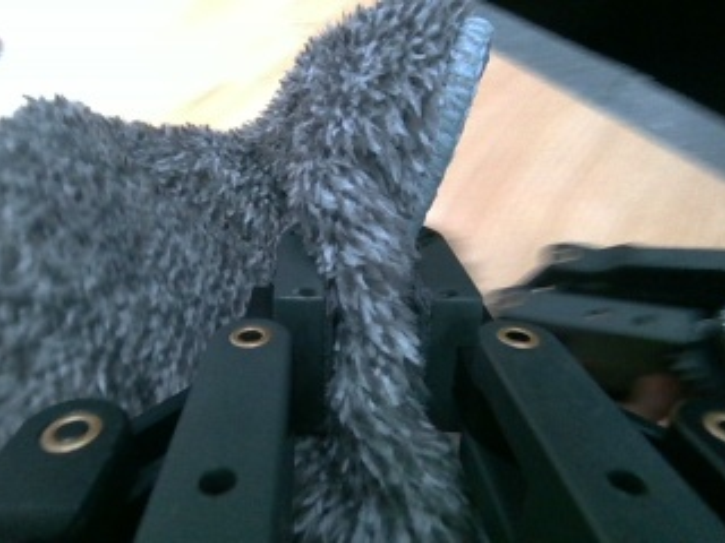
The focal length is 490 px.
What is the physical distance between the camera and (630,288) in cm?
13.2

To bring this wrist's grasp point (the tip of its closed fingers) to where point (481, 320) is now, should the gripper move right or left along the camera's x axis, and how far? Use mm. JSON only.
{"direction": "right", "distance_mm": 24}

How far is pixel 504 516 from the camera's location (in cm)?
6.6

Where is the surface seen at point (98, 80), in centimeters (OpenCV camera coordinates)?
(-16.1, -11.7, 28.8)

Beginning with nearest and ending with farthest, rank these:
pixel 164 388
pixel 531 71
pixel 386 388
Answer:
pixel 386 388
pixel 164 388
pixel 531 71

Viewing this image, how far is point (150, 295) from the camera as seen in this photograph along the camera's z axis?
12.1 centimetres

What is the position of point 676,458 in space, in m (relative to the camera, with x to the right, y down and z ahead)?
(0.039, 0.023, 0.064)

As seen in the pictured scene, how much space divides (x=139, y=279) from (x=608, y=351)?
120 mm

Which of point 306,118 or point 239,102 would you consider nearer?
point 306,118

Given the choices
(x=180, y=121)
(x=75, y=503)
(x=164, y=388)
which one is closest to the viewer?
(x=75, y=503)

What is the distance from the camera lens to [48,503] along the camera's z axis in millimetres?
48

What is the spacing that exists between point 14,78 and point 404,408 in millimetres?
325

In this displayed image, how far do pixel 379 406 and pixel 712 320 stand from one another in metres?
0.087

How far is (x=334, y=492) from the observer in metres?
0.082

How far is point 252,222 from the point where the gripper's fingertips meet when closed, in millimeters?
36

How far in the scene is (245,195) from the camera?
0.135 meters

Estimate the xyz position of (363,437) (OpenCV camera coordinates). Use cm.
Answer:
(0.0, 2.7, 8.1)

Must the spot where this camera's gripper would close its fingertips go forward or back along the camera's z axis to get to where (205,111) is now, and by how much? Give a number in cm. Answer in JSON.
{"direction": "forward", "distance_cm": 17.7}

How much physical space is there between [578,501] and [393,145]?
72 mm

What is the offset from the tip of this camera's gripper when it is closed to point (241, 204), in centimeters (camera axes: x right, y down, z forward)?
(-3.0, -1.4, 2.7)

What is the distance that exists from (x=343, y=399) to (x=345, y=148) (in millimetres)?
50

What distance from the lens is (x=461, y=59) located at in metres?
0.105

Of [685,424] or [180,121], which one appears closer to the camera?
[685,424]

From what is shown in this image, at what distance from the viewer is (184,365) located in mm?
116

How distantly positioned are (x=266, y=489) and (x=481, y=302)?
5.0cm

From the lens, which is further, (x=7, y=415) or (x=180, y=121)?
(x=180, y=121)

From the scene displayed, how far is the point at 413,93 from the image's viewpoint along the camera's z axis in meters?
0.102
